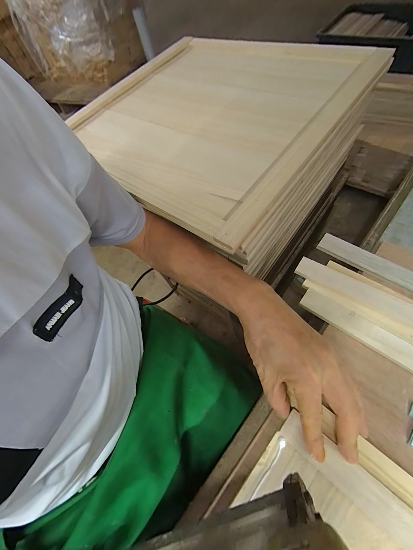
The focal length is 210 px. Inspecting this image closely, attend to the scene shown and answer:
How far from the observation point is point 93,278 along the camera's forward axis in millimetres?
205

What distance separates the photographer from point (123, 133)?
39.4 cm

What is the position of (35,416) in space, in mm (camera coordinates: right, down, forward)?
(-125, 103, 155)

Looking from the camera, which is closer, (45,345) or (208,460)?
(45,345)

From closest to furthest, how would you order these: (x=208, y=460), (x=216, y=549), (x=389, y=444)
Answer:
(x=216, y=549)
(x=389, y=444)
(x=208, y=460)

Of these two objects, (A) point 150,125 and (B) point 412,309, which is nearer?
(B) point 412,309

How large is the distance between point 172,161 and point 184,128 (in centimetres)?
8.5

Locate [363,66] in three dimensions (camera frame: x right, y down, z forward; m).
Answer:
(0.253, -0.336, 0.342)

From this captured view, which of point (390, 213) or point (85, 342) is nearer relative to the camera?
point (85, 342)

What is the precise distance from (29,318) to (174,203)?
19.3 centimetres

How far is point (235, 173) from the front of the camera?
291mm

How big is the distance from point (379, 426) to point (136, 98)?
0.66 meters

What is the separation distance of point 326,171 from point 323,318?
316 mm

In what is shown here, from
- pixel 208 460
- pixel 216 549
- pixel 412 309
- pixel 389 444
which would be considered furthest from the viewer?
pixel 208 460

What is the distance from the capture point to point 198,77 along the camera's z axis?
464 millimetres

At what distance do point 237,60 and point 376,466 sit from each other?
2.197 ft

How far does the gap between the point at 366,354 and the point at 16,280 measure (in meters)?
0.33

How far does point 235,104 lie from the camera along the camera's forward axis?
1.209ft

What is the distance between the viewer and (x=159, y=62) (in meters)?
0.54

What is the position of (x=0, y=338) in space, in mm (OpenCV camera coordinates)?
(-133, 41, 137)

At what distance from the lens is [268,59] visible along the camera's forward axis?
416mm

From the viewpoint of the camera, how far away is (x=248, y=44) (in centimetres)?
44.5

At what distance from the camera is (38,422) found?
15.7 centimetres
